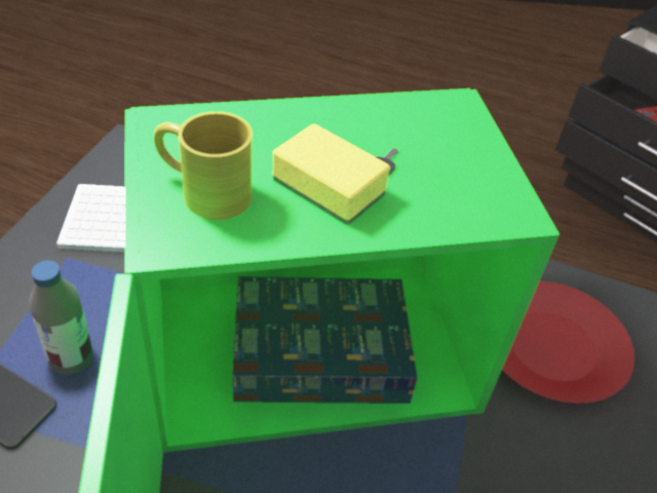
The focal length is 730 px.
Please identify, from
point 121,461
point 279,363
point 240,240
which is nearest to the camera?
point 121,461

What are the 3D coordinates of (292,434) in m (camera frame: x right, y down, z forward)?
(-0.044, 0.226, 0.879)

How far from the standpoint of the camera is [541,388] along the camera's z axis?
0.939 meters

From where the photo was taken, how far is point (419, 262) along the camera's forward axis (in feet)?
3.499

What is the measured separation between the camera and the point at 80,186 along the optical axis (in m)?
1.136

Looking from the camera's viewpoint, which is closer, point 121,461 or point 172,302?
point 121,461

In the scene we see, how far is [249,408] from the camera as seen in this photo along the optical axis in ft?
2.916

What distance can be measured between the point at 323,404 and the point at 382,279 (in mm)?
183

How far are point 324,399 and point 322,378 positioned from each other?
45 millimetres

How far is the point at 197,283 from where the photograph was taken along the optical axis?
1009 mm

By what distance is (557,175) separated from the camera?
256.2 centimetres

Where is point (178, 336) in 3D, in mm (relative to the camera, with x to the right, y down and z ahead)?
(-197, 118, 954)

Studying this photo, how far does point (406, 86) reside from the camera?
2876 mm

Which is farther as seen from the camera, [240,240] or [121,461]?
[240,240]

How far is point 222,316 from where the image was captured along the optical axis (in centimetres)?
98.2

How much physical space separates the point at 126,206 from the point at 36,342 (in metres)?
0.364

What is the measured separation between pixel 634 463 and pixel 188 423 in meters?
0.535

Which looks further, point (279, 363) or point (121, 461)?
point (279, 363)

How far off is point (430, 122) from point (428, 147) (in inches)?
1.75

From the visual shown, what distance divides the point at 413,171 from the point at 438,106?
0.403 ft

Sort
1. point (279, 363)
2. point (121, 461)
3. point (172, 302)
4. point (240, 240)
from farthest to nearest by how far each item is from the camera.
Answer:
point (172, 302) > point (279, 363) > point (240, 240) > point (121, 461)

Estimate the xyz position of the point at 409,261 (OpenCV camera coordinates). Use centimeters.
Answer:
(11.6, 2.1, 106.0)

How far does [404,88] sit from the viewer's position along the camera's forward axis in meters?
2.866
